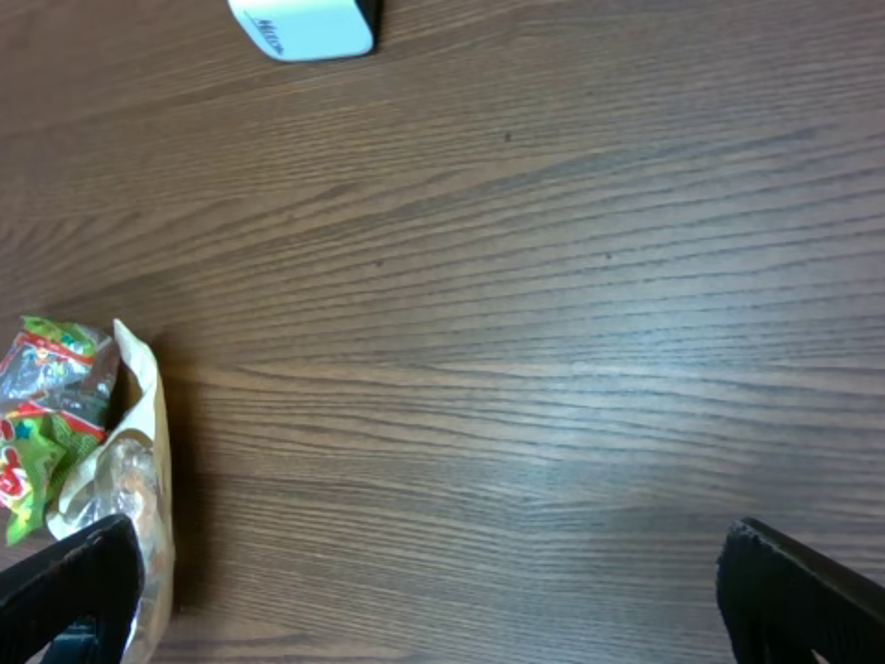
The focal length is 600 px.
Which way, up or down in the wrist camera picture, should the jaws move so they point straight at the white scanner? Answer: Up
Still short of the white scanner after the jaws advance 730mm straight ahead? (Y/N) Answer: N
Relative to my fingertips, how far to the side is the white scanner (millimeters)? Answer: 83mm left
